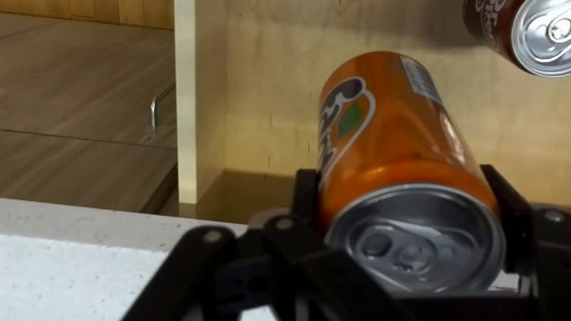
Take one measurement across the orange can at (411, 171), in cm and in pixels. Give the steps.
True size ≈ 5.0 cm
Edges: (319, 171), (481, 171)
Apparent size = 481 − 319 = 162 px
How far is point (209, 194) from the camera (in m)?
0.367
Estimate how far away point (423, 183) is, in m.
0.124
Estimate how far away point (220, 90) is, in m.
0.369
